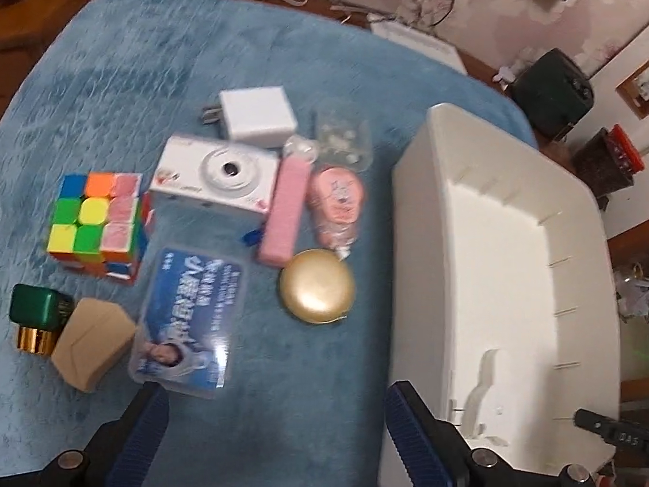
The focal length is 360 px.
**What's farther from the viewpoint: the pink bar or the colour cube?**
pink bar

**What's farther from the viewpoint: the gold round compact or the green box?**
gold round compact

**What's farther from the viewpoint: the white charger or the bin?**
white charger

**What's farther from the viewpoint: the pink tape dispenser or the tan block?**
pink tape dispenser

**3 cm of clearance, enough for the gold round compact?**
No

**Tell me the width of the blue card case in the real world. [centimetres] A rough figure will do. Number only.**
6

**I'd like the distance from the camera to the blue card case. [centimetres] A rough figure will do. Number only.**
21

